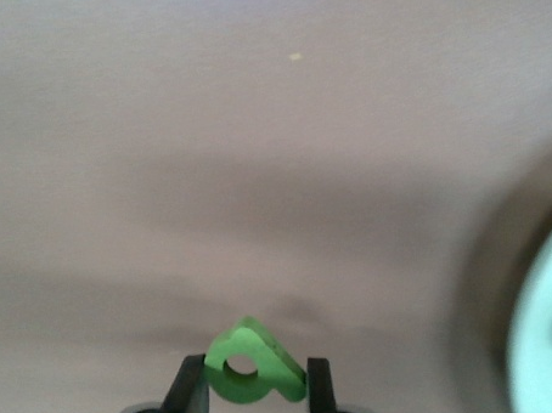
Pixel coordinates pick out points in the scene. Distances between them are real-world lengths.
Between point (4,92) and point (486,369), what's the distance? 9.3 inches
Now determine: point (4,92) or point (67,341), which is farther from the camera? point (67,341)
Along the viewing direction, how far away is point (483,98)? 7.3 inches
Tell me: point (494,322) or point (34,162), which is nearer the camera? point (34,162)
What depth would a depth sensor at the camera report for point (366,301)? 8.0 inches
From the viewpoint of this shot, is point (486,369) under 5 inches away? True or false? false
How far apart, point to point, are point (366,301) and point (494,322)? 2.4 inches
